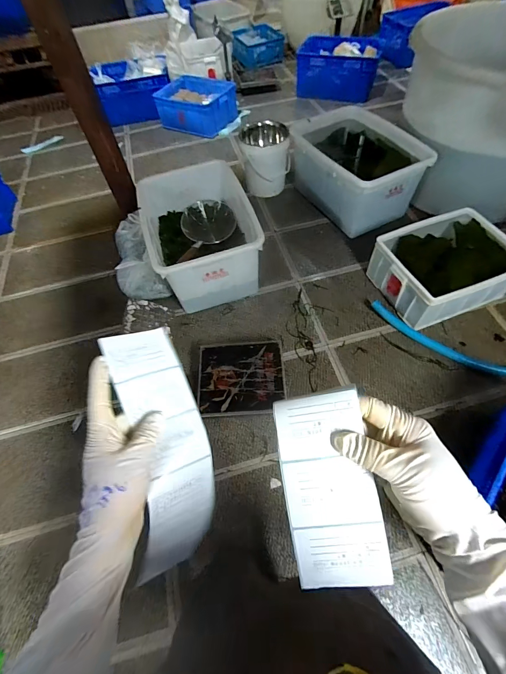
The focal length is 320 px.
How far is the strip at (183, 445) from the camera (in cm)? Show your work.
Endpoints: (143, 331), (178, 564)
Actual size ~ 25.4 cm
Apparent size = sqrt((178 - 143)**2 + (564 - 331)**2) = 236 px
Distance = focal length * actual size / apparent size = 320 * 25.4 / 236 = 34.4 cm
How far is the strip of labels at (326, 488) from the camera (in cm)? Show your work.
Endpoints: (314, 394), (351, 587)
Actual size ~ 16.2 cm
Apparent size = sqrt((351 - 314)**2 + (587 - 394)**2) = 197 px
Distance = focal length * actual size / apparent size = 320 * 16.2 / 197 = 26.3 cm
